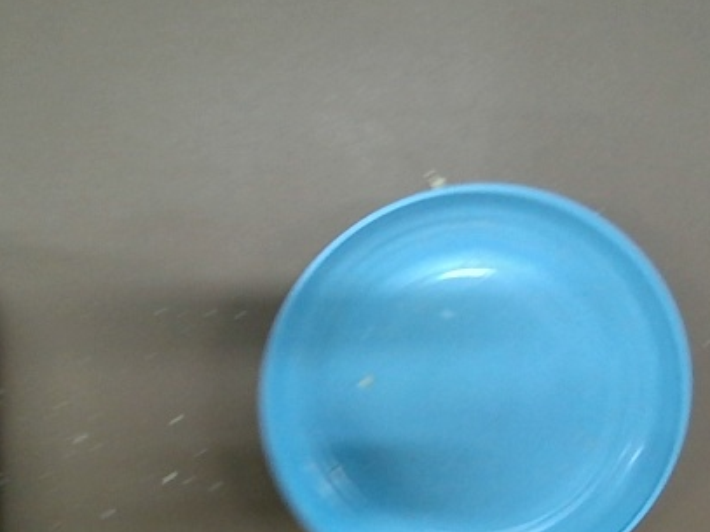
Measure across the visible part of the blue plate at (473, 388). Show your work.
Physical size ≈ 20.2 cm
Opposite edges: (279, 490), (671, 294)
Size in the image = sqrt((671 - 279)^2 + (490 - 294)^2) = 438 px
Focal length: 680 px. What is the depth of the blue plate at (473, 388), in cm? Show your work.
Distance from the camera = focal length * physical size / size in the image = 680 * 20.2 / 438 = 31.4 cm
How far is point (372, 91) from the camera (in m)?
0.313
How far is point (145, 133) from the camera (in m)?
0.310
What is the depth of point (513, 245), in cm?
31.8
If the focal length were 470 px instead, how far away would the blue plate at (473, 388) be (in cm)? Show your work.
Distance from the camera = focal length * physical size / size in the image = 470 * 20.2 / 438 = 21.7 cm
